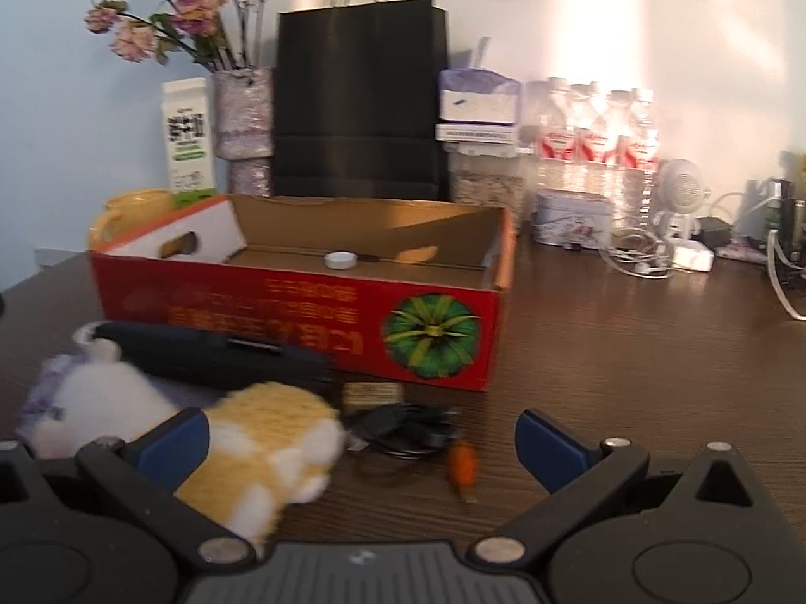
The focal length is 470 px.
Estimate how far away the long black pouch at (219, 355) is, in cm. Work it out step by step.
Real span ≈ 3.2 cm
Endpoints: (213, 391), (223, 333)
Apparent span = √((223 - 213)² + (391 - 333)²) = 59 px
Depth = focal length · real span / apparent span = 470 · 3.2 / 59 = 25.5 cm
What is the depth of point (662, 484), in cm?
7.4
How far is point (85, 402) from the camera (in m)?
0.17
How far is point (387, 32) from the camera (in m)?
0.57
